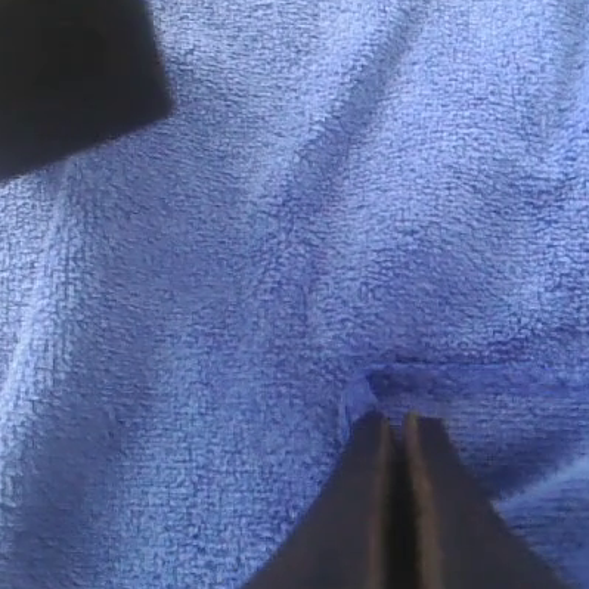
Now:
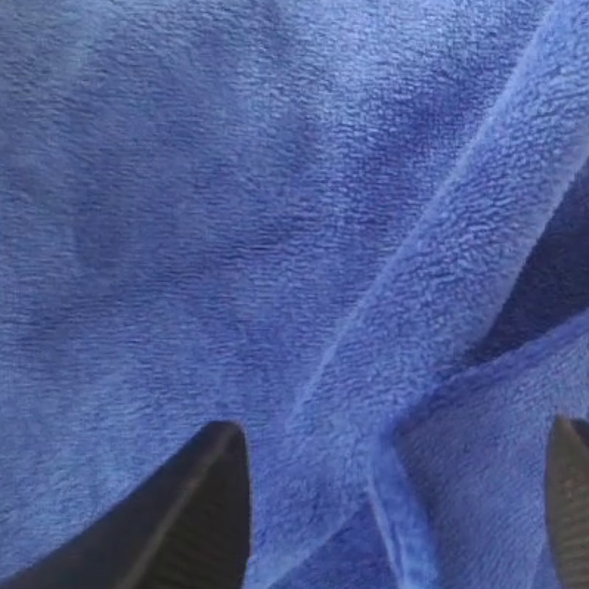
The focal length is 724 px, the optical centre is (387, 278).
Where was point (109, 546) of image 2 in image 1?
on the gripper
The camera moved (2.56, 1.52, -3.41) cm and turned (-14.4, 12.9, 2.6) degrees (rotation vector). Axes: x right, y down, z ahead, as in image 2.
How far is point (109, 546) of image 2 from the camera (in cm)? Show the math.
Match in image 1: it moves with the camera, so can't triangulate
Depth by eye: about 8.0 cm
